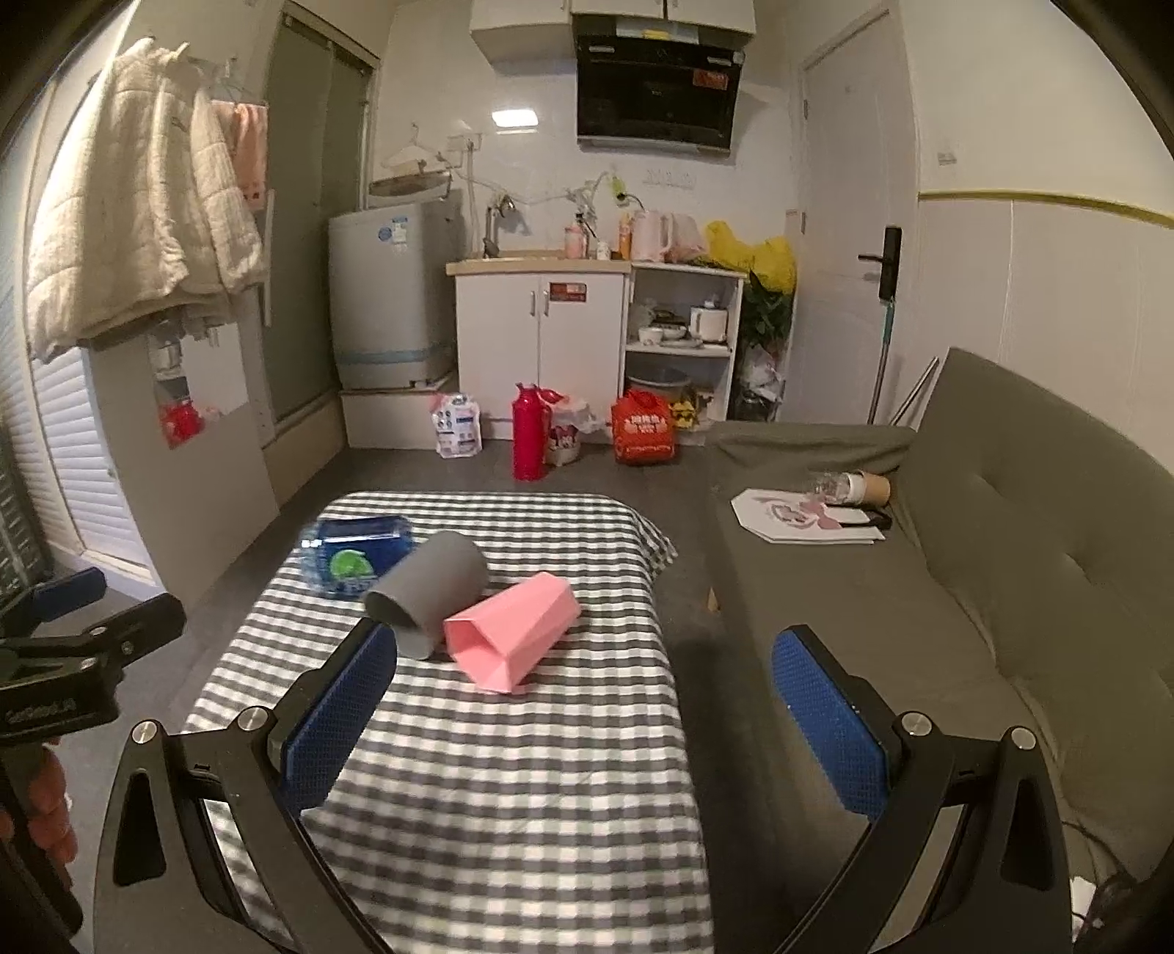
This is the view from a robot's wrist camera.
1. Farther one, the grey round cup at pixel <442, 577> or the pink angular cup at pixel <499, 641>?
The grey round cup
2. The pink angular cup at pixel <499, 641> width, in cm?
5.9 cm
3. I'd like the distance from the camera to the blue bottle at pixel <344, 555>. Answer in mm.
366 mm
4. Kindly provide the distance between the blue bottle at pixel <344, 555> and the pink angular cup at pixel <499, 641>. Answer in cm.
18.4 cm
